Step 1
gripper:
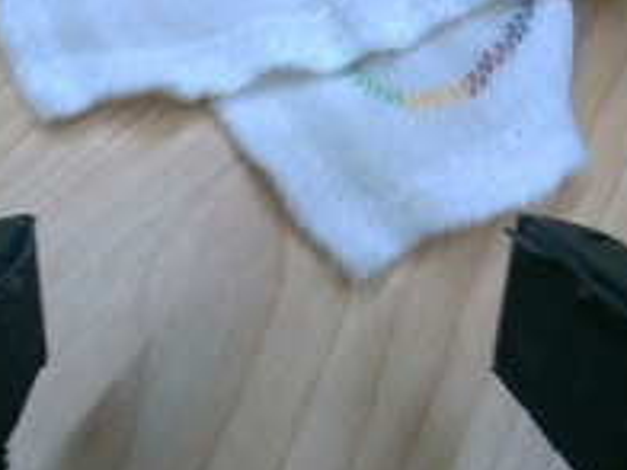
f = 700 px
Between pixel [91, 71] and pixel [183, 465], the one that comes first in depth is pixel [183, 465].
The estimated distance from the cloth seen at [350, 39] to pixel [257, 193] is 0.039 m.
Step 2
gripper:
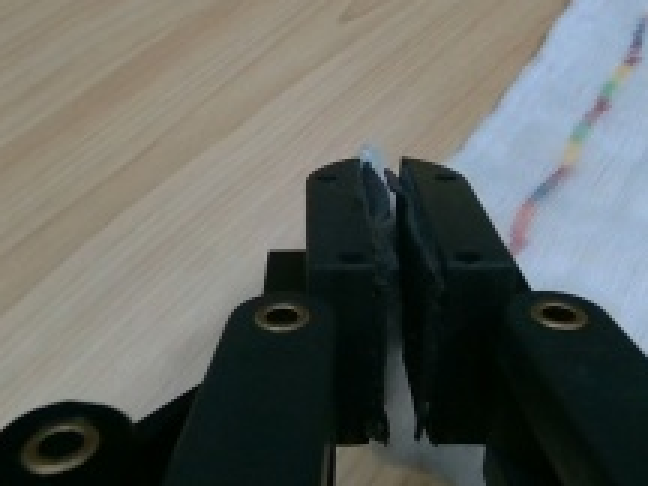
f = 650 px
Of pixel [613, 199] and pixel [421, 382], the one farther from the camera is pixel [613, 199].
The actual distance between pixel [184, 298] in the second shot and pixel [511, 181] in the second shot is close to 0.098 m.
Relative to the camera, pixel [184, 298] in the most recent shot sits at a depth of 0.172 m.
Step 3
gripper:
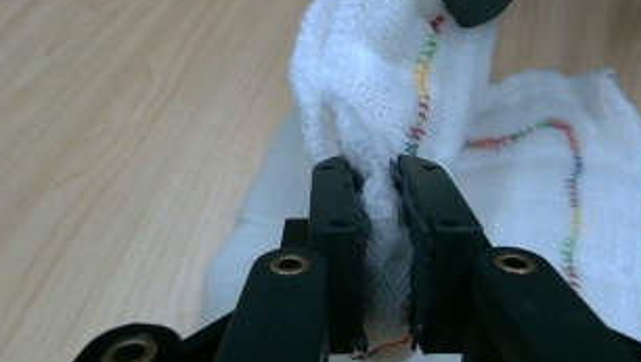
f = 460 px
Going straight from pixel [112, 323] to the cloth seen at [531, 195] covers 0.166 m.
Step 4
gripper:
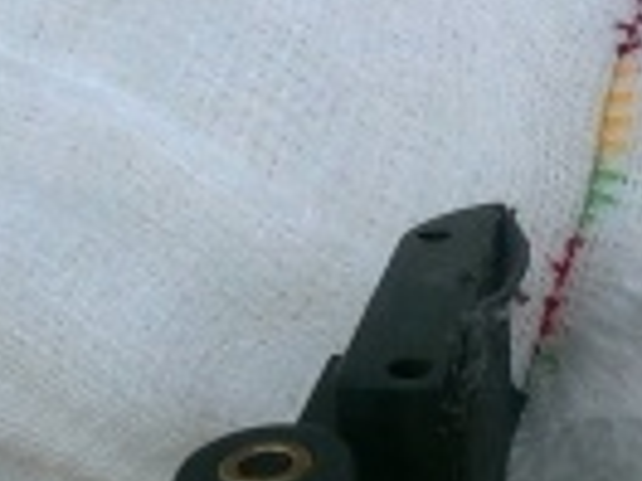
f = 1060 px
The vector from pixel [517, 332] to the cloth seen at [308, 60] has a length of 0.041 m.
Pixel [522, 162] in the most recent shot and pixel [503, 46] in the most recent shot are 0.015 m apart.
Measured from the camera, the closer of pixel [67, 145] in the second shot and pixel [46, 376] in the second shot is pixel [46, 376] in the second shot.
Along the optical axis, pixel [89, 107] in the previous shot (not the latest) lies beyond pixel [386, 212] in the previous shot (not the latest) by 0.131 m.
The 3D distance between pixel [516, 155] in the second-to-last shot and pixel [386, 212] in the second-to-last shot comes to 0.115 m.
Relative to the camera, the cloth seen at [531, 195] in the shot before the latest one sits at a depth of 0.176 m.
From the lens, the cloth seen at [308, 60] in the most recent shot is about 0.121 m away.
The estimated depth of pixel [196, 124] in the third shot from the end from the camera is 0.203 m.
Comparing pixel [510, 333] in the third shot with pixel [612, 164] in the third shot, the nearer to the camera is pixel [510, 333] in the third shot.
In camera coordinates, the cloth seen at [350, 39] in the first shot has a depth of 0.148 m.
